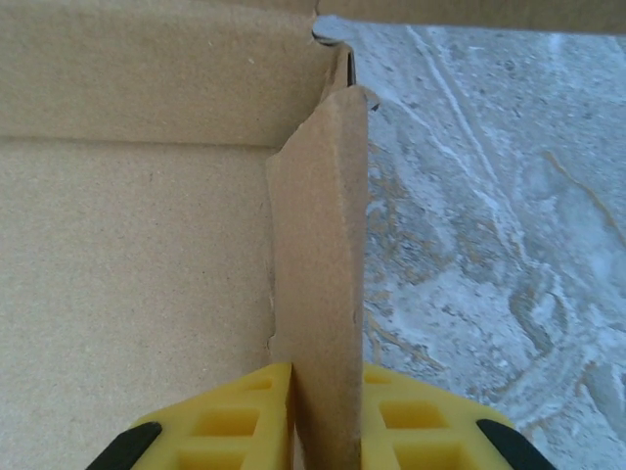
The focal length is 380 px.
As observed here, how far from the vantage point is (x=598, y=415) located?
0.13 meters

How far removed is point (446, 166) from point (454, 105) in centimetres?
2.0

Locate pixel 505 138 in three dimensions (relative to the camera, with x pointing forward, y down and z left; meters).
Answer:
(0.126, -0.032, -0.063)

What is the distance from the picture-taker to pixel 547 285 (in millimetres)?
129

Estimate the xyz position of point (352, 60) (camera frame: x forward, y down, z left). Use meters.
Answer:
(0.107, -0.049, -0.011)

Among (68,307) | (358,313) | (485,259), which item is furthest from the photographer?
(485,259)

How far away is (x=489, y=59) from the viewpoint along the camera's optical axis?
4.92 inches

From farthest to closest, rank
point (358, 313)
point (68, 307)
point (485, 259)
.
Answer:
point (485, 259), point (68, 307), point (358, 313)

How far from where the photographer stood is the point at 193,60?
0.10 metres

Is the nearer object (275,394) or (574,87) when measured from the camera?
(275,394)

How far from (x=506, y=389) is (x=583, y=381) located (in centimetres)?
3.1

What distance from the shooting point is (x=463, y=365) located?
123 millimetres

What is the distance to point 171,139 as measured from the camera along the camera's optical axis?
102 mm

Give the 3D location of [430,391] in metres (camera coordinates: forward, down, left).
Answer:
(0.075, 0.031, -0.023)

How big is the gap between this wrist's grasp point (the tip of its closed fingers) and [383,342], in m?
0.03

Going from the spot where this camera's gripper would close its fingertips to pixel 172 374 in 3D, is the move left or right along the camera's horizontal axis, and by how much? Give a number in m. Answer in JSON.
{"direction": "left", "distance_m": 0.039}

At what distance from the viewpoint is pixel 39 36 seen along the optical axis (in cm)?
9.4

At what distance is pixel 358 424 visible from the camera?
6.2cm

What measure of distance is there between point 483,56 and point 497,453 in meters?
0.12

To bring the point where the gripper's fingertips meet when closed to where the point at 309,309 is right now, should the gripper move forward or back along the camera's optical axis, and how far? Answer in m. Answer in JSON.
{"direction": "back", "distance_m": 0.020}

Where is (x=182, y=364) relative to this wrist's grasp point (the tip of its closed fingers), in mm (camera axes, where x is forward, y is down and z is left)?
(10, 0, 37)

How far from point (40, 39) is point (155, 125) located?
0.03 metres

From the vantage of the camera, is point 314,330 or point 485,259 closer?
point 314,330

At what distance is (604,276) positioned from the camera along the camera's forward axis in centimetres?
13.4

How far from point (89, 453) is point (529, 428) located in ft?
0.44

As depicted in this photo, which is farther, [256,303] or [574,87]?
[574,87]

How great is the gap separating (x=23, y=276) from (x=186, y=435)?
6.6 centimetres
